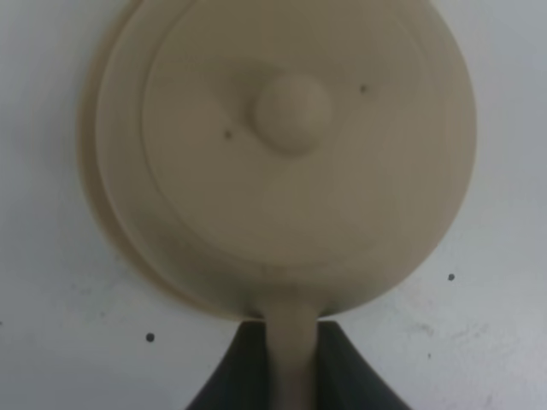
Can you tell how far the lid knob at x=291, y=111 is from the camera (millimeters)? 158 millimeters.
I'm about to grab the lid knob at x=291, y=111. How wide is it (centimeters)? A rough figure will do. 2 centimeters.
